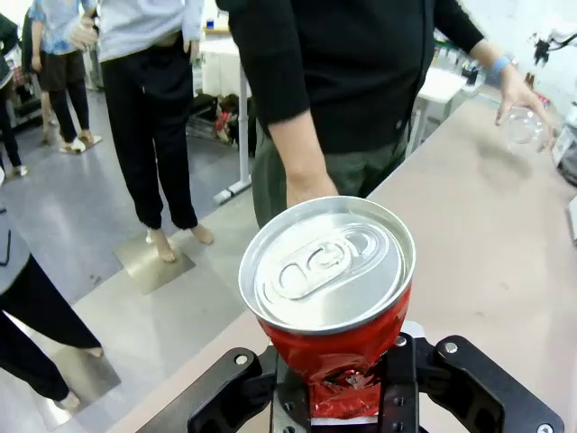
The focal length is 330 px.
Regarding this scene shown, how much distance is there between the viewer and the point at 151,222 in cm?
135.9

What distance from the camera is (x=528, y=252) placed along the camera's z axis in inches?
13.07

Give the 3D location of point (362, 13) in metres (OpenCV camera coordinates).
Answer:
(0.101, -0.286, 0.379)

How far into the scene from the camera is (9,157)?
1987mm

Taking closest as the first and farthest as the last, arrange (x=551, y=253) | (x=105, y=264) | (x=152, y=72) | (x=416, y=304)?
1. (x=416, y=304)
2. (x=551, y=253)
3. (x=152, y=72)
4. (x=105, y=264)

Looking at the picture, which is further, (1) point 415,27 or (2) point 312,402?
(1) point 415,27

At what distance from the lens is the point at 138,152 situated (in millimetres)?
1102

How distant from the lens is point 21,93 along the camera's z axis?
284.8 centimetres

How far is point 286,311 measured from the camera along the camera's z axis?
8.4cm

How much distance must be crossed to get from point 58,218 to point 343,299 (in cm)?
215.0

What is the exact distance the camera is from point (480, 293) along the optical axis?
0.921 feet

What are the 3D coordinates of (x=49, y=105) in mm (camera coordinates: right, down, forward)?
(-2241, -1079, 2326)

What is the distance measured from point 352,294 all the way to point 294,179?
391 mm

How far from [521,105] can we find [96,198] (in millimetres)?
2168

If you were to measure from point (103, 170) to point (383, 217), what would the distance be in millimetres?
2474

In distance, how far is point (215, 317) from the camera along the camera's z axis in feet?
4.103

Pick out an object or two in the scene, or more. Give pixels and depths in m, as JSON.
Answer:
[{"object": "crushed red can", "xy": [328, 288], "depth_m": 0.086}]

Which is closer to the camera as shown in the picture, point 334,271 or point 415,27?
point 334,271
